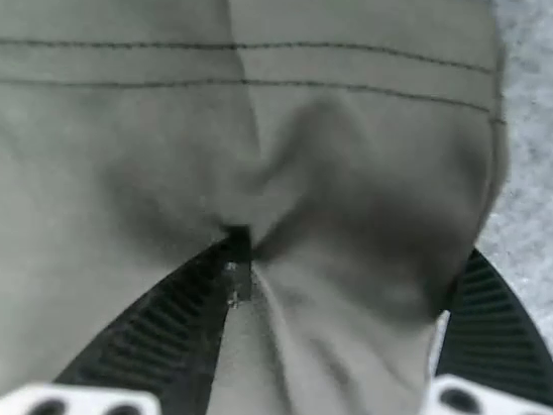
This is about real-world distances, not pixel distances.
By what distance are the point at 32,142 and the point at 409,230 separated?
3.78 inches

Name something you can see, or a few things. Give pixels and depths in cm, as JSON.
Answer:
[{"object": "dark shirt", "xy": [346, 105], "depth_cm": 10.1}]

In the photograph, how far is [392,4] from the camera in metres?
0.093

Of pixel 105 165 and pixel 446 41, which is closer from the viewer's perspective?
pixel 446 41

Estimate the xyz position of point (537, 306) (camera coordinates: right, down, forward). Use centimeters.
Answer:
(7.2, 2.7, 12.8)

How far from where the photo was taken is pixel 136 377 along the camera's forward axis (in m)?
0.085

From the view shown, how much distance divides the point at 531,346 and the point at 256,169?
0.068 meters

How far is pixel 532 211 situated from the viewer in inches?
4.51

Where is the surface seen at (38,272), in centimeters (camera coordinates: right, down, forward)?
(-6.7, 1.8, 13.2)

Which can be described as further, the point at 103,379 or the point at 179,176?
the point at 179,176

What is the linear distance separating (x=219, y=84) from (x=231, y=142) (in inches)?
0.55

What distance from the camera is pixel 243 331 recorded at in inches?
5.20

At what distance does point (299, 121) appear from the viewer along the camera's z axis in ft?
0.343

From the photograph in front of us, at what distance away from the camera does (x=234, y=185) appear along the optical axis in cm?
11.6

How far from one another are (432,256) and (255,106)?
0.190 feet

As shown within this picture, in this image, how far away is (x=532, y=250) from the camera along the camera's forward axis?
12.0cm

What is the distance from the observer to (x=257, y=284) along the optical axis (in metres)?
0.126
